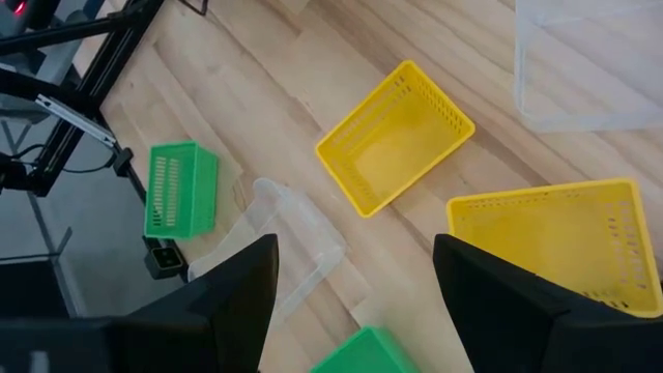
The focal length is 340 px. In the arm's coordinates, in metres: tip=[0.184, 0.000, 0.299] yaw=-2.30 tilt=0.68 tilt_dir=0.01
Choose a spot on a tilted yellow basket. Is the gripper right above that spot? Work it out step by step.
Tilted yellow basket: at (559, 244)
Spot straight below the gripper: (468, 234)
Offset right in the image ≈ 0.087 m
Offset up in the image ≈ -0.009 m
Image right, in the arm's axes = (cos(yaw), sin(yaw)) = (cos(-2.30), sin(-2.30)) = (-0.666, -0.746)
Image up, in the arm's axes = (-sin(yaw), cos(yaw)) = (0.746, -0.666)
Move = offset right × image right + offset up × image up = 0.087 × (-0.666, -0.746) + (-0.009) × (0.746, -0.666) = (-0.065, -0.059) m
Target = tip + move = (0.184, 0.000) + (-0.065, -0.059) = (0.119, -0.059) m
Distance to move = √((-0.065)² + (-0.059)²) = 0.088 m
Lined up (within 0.02 m)? 0.088 ≥ 0.02, so no
